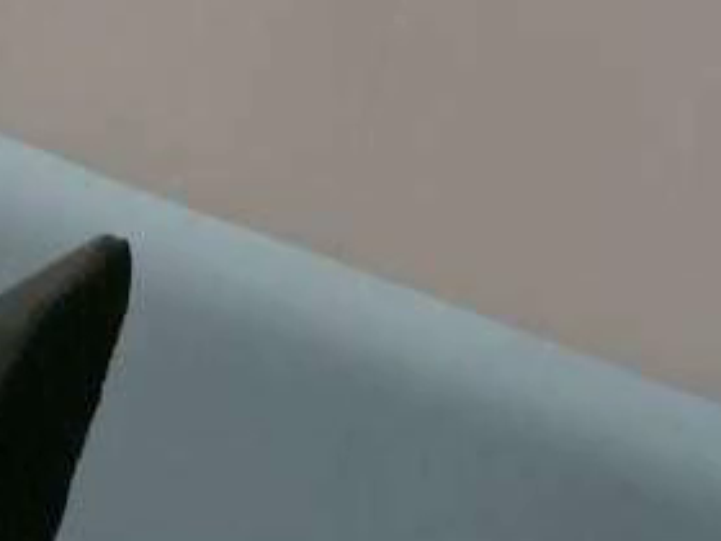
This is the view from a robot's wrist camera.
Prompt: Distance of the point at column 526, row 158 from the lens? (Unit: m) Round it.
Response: The range from the camera to the point at column 526, row 158 is 0.68 meters.

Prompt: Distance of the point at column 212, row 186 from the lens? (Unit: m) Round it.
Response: The range from the camera to the point at column 212, row 186 is 0.67 meters.

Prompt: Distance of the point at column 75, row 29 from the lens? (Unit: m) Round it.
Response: The range from the camera to the point at column 75, row 29 is 0.64 meters.

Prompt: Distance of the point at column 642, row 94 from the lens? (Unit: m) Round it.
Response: The range from the camera to the point at column 642, row 94 is 0.68 meters.

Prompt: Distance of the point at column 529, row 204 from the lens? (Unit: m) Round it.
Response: The range from the camera to the point at column 529, row 204 is 0.68 meters.

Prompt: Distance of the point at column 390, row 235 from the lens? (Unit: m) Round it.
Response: The range from the camera to the point at column 390, row 235 is 0.68 meters.

